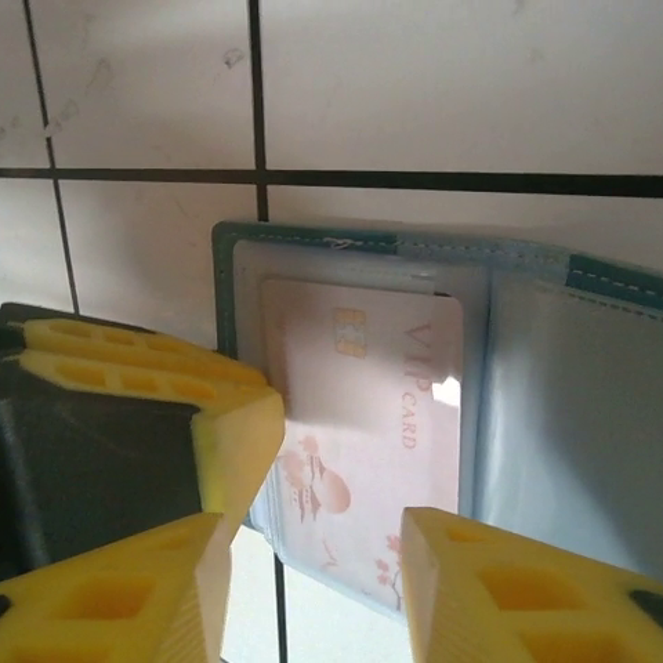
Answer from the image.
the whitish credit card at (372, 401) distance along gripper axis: 4.5 cm
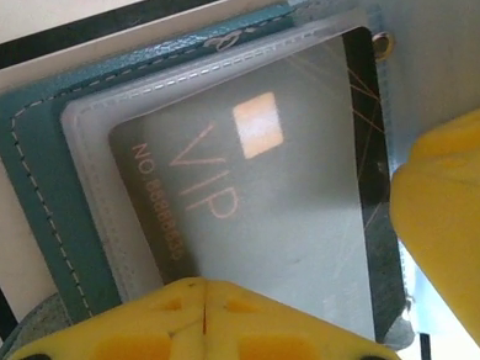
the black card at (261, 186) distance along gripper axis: 1.2 cm
